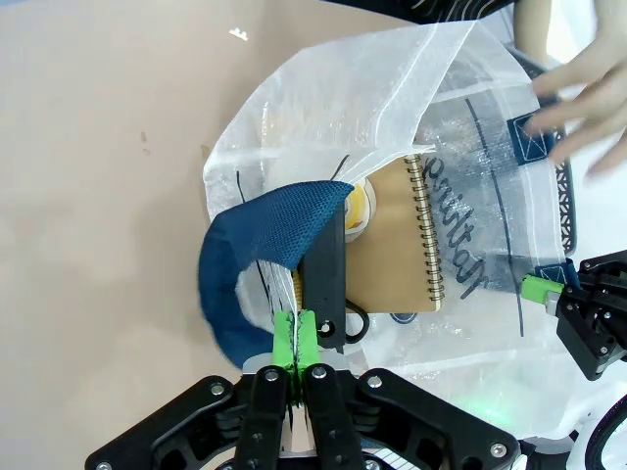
how far past pixel (548, 295) is pixel (207, 372), depth-wise -> around 12 cm
How far into the scene is pixel (140, 142), counting from the camera? -> around 28 cm
please estimate depth for pixel (193, 344) -> around 31 cm
